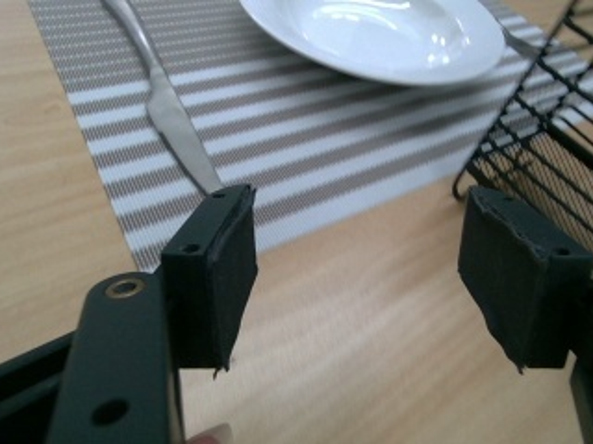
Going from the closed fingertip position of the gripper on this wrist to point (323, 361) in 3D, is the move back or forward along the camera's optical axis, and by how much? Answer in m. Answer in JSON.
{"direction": "forward", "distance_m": 0.059}

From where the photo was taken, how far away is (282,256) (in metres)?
0.199

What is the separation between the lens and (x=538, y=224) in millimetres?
80

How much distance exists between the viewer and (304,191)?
226 mm

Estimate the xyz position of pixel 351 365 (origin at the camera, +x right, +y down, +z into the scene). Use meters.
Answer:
(0.024, 0.061, 0.170)

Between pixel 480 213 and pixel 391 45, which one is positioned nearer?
pixel 480 213

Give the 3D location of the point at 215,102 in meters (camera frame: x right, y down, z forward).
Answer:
(-0.051, -0.077, 0.263)

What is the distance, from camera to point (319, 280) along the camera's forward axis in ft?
0.634

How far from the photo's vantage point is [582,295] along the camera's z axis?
0.229ft

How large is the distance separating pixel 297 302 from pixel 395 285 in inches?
1.97

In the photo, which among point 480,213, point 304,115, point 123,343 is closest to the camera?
point 123,343

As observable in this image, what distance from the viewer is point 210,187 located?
0.718 feet

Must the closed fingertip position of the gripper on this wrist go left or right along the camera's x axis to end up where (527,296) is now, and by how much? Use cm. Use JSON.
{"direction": "right", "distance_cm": 2.4}

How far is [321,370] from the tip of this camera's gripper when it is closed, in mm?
80

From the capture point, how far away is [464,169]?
225 millimetres

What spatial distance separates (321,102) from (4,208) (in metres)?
0.188

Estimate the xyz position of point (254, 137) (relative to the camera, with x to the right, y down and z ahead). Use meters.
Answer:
(-0.025, -0.051, 0.247)

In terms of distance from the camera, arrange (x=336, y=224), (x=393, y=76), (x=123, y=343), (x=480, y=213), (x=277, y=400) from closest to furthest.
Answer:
(x=123, y=343)
(x=480, y=213)
(x=277, y=400)
(x=336, y=224)
(x=393, y=76)

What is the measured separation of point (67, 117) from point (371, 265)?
0.625 ft

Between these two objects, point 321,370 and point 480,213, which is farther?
point 321,370

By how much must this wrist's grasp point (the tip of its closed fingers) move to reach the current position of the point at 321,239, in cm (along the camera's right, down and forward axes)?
(-0.7, 0.3, 9.7)

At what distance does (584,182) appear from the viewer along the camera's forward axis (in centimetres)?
26.1

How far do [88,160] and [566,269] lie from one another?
0.224m

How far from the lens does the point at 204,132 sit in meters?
0.245

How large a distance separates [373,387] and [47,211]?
0.558ft

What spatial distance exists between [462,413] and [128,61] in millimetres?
285

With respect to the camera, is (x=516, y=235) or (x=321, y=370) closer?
(x=516, y=235)
